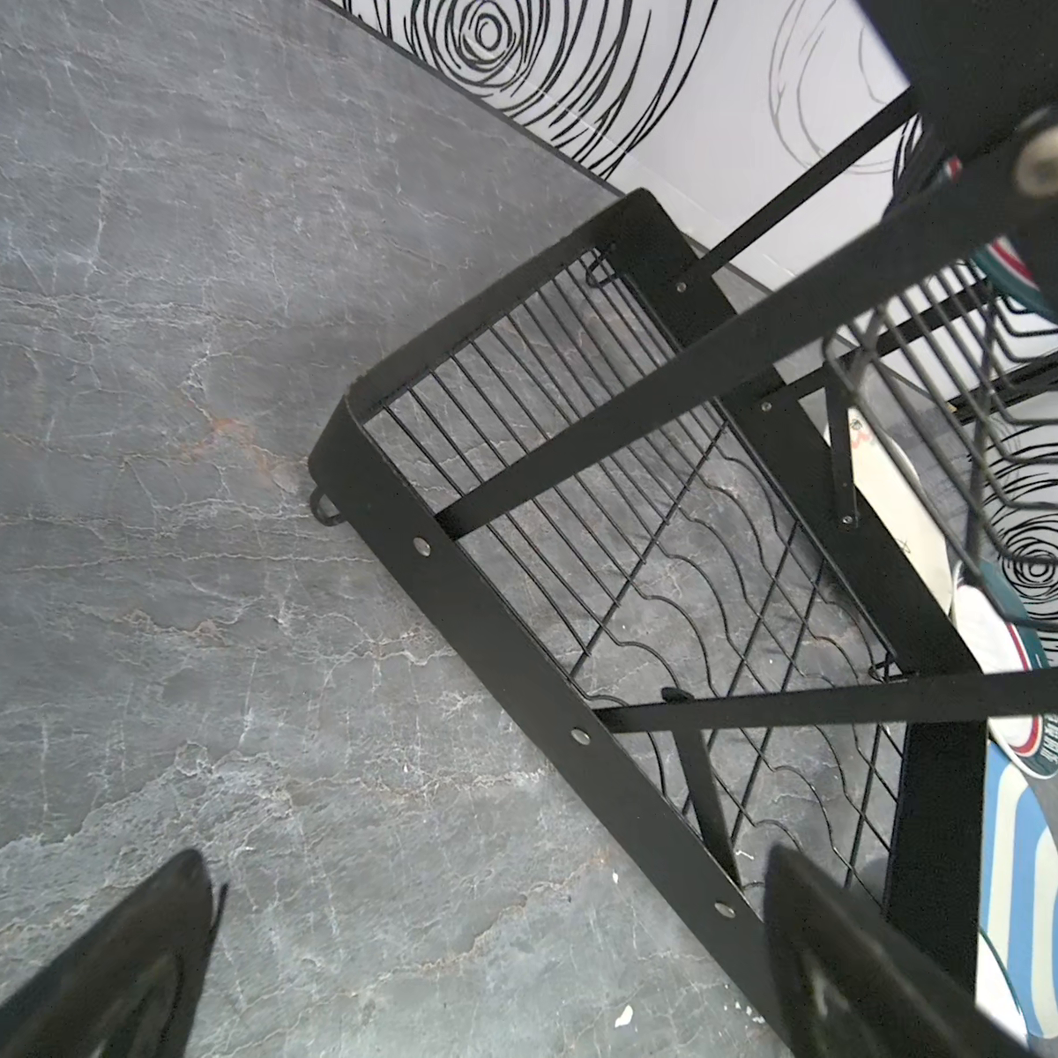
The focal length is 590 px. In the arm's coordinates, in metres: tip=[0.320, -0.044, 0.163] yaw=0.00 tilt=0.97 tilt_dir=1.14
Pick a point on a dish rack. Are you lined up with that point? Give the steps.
Dish rack: at (753, 585)
Spot straight below the gripper: (264, 835)
Gap right in the image ≈ 0.284 m
Gap up in the image ≈ 0.127 m
Image right, in the arm's axes = (cos(yaw), sin(yaw)) = (cos(0.00), sin(0.00)) = (1.000, 0.000)
Image up, in the arm's axes = (-sin(yaw), cos(yaw)) = (0.000, 1.000)
Move = gap right × image right + gap up × image up = 0.284 × (1.000, 0.000) + 0.127 × (0.000, 1.000) = (0.284, 0.127) m
Goal = tip + move = (0.320, -0.044) + (0.284, 0.127) = (0.604, 0.083) m
Length of the move = √(0.284² + 0.127²) = 0.311 m
Lined up (within 0.02 m)? 0.311 ≥ 0.02, so no
